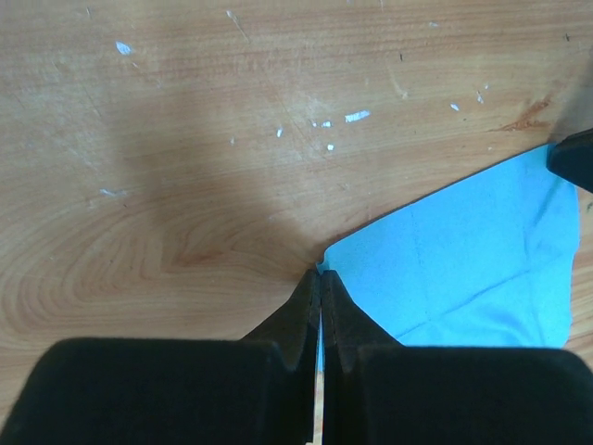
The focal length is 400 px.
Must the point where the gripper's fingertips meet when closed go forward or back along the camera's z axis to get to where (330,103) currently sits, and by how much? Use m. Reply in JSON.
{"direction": "back", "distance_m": 0.021}

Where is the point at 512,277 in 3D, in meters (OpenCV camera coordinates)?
(0.102, 0.026, 0.181)

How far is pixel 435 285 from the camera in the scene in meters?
0.170

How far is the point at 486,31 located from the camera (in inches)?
5.21

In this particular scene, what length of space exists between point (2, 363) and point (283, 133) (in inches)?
4.55

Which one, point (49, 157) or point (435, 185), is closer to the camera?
point (49, 157)

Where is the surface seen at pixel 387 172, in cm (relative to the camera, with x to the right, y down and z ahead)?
(3.3, -1.8, 14.3)

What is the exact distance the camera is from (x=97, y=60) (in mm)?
107

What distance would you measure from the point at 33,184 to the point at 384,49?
0.110 meters

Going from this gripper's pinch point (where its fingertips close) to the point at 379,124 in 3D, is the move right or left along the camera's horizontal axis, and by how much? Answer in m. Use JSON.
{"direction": "right", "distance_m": 0.019}

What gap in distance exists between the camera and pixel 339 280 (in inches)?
5.08

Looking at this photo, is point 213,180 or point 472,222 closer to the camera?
point 213,180

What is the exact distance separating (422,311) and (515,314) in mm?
56

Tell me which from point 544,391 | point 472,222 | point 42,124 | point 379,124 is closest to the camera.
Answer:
point 544,391

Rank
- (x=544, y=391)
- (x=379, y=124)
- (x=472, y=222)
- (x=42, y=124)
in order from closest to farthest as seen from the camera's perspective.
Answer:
1. (x=544, y=391)
2. (x=42, y=124)
3. (x=379, y=124)
4. (x=472, y=222)

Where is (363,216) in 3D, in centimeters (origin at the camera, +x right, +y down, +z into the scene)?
(2.5, -0.2, 14.8)

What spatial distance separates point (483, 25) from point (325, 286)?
0.103 m

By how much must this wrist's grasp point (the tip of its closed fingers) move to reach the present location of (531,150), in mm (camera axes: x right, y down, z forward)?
(86, -49, 7)

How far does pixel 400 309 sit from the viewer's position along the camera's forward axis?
0.555 ft

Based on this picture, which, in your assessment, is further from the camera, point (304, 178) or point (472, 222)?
point (472, 222)

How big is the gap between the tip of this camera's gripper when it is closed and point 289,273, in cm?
1.2

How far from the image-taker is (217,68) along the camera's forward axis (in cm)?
11.5

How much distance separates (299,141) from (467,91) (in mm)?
64

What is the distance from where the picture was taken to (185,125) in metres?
0.119

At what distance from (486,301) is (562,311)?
2.22 inches

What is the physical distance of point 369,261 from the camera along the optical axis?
6.12 inches

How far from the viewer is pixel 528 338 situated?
200 mm
